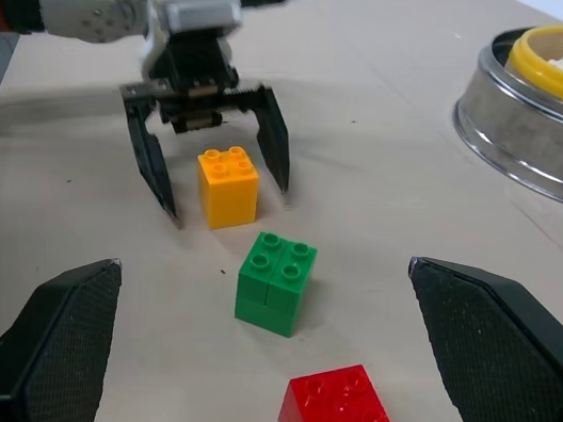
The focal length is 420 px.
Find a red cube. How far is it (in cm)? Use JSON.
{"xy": [338, 420], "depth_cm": 15.2}
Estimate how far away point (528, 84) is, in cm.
30.4
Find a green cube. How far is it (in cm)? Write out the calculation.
Location: (274, 283)
Opposite edges: (259, 327), (285, 239)
Apparent size = sqrt((285 - 259)^2 + (327 - 239)^2) = 92 px
Real size ≈ 4.6 cm
Depth = focal length * real size / apparent size = 420 * 4.6 / 92 = 21.0 cm
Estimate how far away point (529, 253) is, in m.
0.27
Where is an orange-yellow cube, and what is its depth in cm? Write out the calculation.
Location: (228, 188)
Opposite edges: (224, 150), (234, 225)
Apparent size = sqrt((234 - 224)^2 + (225 - 150)^2) = 76 px
Real size ≈ 4.7 cm
Depth = focal length * real size / apparent size = 420 * 4.7 / 76 = 26.0 cm
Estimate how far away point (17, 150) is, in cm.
31.1
